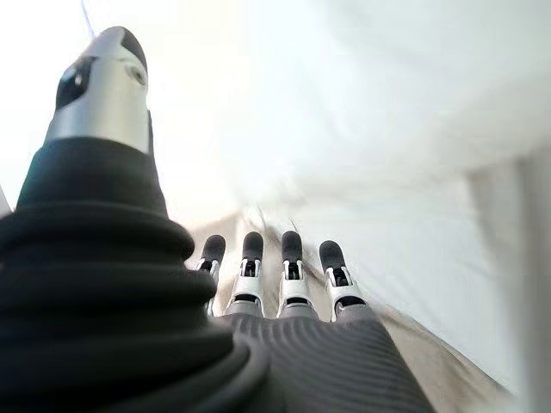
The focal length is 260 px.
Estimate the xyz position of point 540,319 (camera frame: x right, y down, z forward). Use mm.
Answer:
(419, 159, 358)

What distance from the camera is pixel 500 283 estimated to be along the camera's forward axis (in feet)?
1.125

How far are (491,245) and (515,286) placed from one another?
73mm

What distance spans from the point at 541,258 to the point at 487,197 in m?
0.129

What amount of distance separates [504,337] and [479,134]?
29.1 cm

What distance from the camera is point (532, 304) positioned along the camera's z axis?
1.150 ft

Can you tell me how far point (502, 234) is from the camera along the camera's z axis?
1.087 ft

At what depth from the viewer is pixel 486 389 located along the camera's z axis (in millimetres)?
401

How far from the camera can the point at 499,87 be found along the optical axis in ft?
0.978

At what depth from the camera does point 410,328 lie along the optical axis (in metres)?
0.496

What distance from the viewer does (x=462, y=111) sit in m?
0.307

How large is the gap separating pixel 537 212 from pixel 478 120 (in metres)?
0.153

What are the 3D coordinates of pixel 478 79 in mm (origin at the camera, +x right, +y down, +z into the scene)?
(268, -157, 298)

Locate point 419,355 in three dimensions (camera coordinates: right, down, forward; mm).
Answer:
(309, 269, 473)

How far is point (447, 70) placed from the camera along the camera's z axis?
0.305 m

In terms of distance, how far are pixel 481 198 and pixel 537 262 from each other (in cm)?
13.2

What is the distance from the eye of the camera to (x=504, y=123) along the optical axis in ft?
1.008

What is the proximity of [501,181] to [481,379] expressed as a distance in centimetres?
32.9
